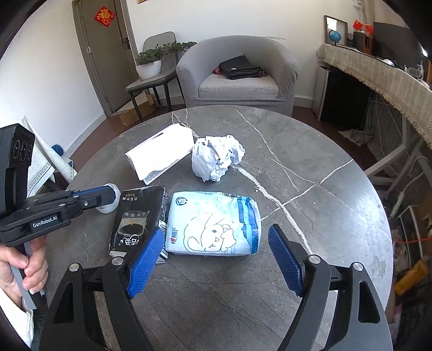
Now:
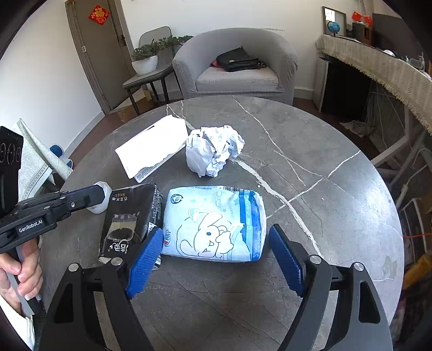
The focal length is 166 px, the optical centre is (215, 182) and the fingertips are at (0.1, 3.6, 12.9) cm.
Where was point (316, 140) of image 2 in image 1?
[311, 149]
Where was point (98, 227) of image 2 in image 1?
[106, 225]
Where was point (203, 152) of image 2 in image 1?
[208, 159]
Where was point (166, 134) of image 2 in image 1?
[174, 141]
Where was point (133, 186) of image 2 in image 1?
[143, 188]
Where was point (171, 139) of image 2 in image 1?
[179, 146]
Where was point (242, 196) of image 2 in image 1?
[240, 201]
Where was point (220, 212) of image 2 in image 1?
[222, 213]
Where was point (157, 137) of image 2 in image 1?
[166, 143]
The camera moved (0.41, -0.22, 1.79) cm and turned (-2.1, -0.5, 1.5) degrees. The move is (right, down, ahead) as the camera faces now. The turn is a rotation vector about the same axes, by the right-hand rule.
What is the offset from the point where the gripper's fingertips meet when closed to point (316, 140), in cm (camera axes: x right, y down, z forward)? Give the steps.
In image 1: (311, 149)
Lens distortion: too large to triangulate
Depth by eye ≈ 17.7 cm
Right of the camera ≈ 12.8 cm
Down from the camera ≈ -5.3 cm
From the fingertips = (right, down, depth) - fingertips = (12.8, -5.3, 17.7) - (0.1, 3.6, 12.9) = (12.7, -8.9, 4.8) cm
If I closed now, would that point be between the fingertips? no
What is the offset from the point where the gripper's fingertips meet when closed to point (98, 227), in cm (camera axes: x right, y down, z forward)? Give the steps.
In image 1: (106, 225)
Lens distortion: too large to triangulate
Depth by eye ≈ 14.3 cm
Right of the camera ≈ -12.8 cm
Down from the camera ≈ 5.0 cm
From the fingertips = (right, down, depth) - fingertips = (-12.8, 5.0, 14.3) - (0.1, 3.6, 12.9) = (-12.9, 1.4, 1.4) cm
If I closed now, would that point be between the fingertips? no
